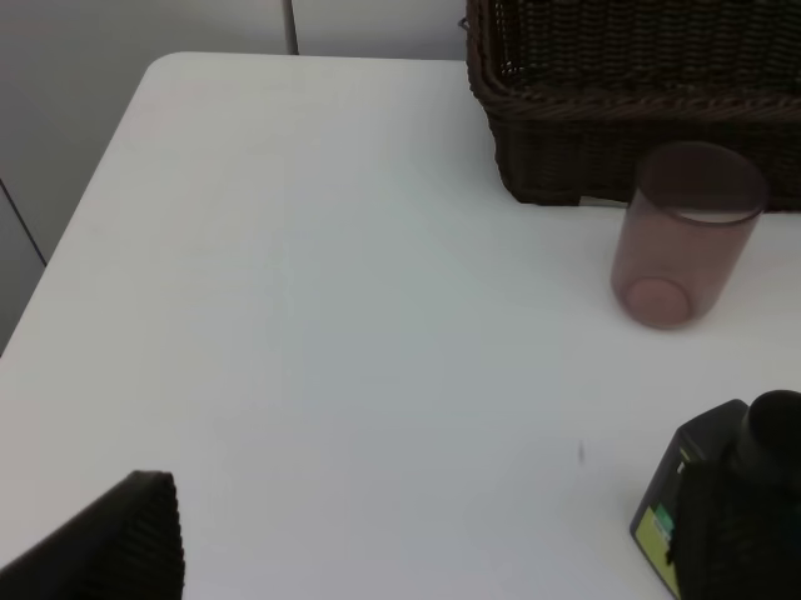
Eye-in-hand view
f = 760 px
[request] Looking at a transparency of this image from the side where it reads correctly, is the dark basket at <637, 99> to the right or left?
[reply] Right.
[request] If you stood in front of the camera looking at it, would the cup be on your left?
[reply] Yes.
